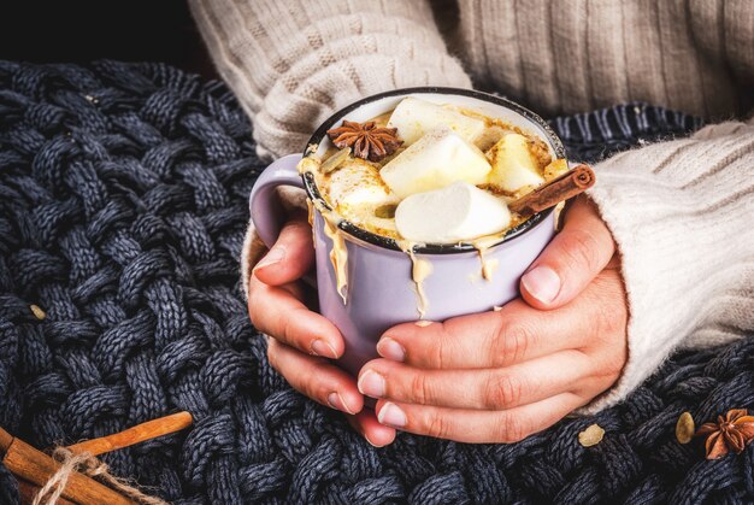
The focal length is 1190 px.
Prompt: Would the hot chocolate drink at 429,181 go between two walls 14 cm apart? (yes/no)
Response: Yes

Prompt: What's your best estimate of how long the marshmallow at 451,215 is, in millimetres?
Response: About 35 mm

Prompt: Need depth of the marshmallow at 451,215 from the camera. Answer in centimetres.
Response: About 36.4 cm

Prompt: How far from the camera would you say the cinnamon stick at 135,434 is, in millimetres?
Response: About 429 mm

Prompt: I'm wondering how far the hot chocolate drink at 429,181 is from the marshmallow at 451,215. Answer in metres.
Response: About 0.025 m

